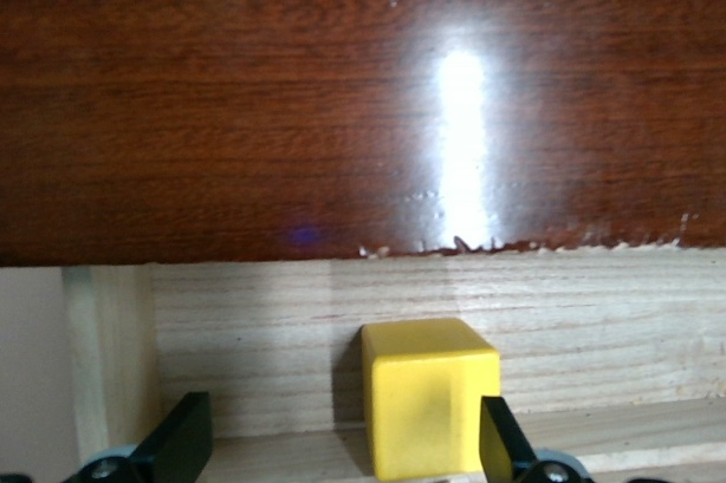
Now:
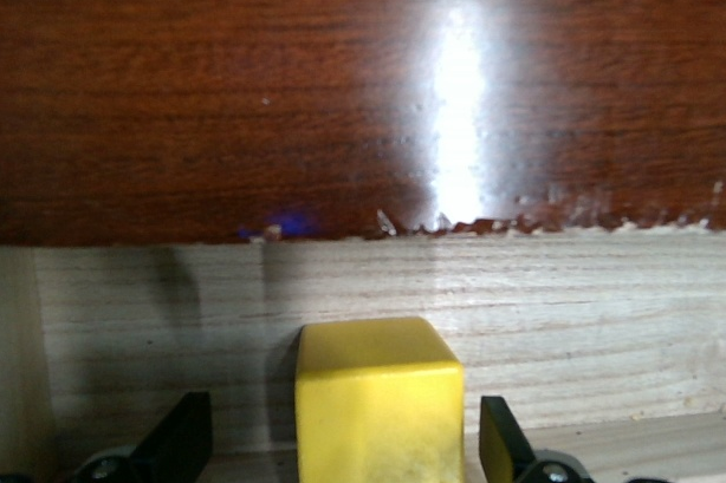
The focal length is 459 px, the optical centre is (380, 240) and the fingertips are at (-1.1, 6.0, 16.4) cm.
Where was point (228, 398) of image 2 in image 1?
[301, 385]
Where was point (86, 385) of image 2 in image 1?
[188, 374]
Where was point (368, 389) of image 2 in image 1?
[425, 371]
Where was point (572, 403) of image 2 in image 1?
[582, 390]
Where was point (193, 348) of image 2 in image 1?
[273, 344]
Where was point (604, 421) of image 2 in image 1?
[609, 405]
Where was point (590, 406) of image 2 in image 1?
[597, 393]
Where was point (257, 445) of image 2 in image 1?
[323, 425]
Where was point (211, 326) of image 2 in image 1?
[288, 325]
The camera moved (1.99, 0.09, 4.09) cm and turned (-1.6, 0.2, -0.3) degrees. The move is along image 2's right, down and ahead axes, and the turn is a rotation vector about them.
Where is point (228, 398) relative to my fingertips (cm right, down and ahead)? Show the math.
Match in image 1: (301, 385)
Lens distortion: small
With the camera's turn undone = (301, 385) rotated by (1.6, -0.2, 0.3) degrees = (299, 371)
Shift in x = 299 − 228 = 71 px
Pixels from centre = 299 − 380 = -81 px
Depth = (focal length × move right − pixels from centre × move ahead) / shift = (459 × 1.99 − (-81) × 4.09) / 71 = (913.41 − (-331.29)) / 71 = 1244.7 / 71 = 17.5 cm
Right of the camera = (x − centre x) × depth / focal length = (228 − 380) × 17.5 / 459 = -5.8 cm
Down from the camera = (y − centre y) × depth / focal length = (398 − 240) × 17.5 / 459 = 6.0 cm
Offset = (right, down, depth) − fingertips = (-5.8, 6.0, 17.5) − (-1.1, 6.0, 16.4) = (-4.7, 0.0, 1.1) cm
Between the fingers? maybe
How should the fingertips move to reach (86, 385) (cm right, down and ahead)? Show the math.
Match in image 1: (188, 374)
Lens distortion: small
With the camera's turn undone = (188, 374) rotated by (1.6, -0.2, 0.3) degrees = (187, 359)
Shift in x = 187 − 86 = 101 px
Pixels from centre = 187 − 380 = -193 px
Depth = (focal length × move right − pixels from centre × move ahead) / shift = (459 × 1.99 − (-193) × 4.09) / 101 = (913.41 − (-789.37)) / 101 = 1702.78 / 101 = 16.9 cm
Right of the camera ≈ -11.0 cm
Down from the camera ≈ 5.4 cm
Offset = (right, down, depth) − fingertips = (-11.0, 5.4, 16.9) − (-1.1, 6.0, 16.4) = (-9.9, -0.6, 0.5) cm
Between the fingers? no
